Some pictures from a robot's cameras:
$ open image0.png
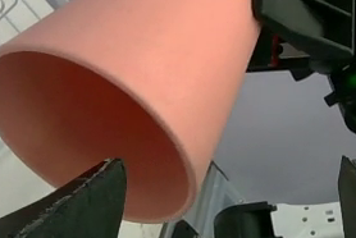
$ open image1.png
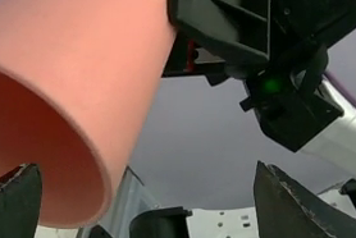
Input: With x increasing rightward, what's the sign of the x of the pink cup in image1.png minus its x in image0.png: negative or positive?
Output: negative
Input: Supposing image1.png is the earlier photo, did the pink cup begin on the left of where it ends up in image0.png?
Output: yes
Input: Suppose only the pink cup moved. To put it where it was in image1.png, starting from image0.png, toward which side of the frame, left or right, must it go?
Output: left
